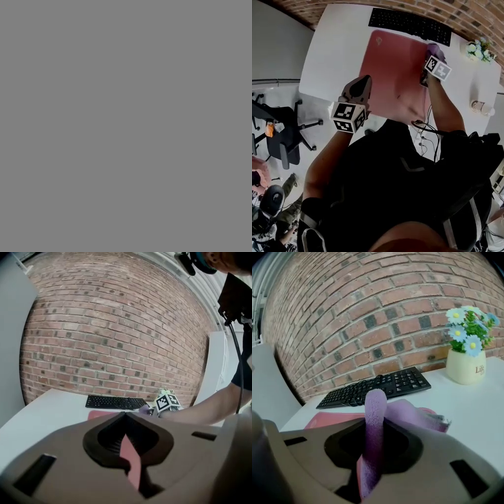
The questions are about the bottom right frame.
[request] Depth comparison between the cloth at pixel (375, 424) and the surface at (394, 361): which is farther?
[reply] The surface at (394, 361) is further away.
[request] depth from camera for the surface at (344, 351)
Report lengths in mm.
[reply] Estimated at 296mm.
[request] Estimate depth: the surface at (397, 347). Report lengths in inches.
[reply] 10.1in.
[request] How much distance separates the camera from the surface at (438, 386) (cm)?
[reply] Estimated at 16.4cm.
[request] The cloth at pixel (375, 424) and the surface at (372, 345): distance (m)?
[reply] 0.258m
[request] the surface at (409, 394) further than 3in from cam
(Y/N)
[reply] Y.
